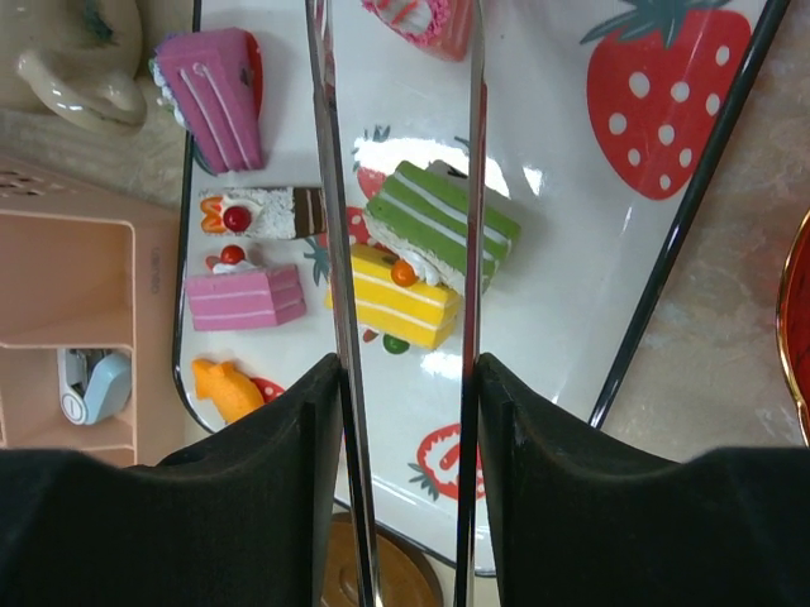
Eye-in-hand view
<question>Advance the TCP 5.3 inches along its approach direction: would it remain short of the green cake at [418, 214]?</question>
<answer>no</answer>
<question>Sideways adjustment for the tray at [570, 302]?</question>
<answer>For the tray: 3.0 inches right.</answer>
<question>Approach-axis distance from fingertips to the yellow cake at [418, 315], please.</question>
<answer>Still 2.7 inches.</answer>
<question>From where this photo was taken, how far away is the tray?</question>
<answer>Its depth is about 9.3 inches.</answer>
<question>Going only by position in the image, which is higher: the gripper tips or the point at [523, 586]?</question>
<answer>The gripper tips are higher in the image.</answer>
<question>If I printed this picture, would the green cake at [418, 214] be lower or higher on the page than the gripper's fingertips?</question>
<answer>The green cake at [418, 214] is higher in the picture.</answer>
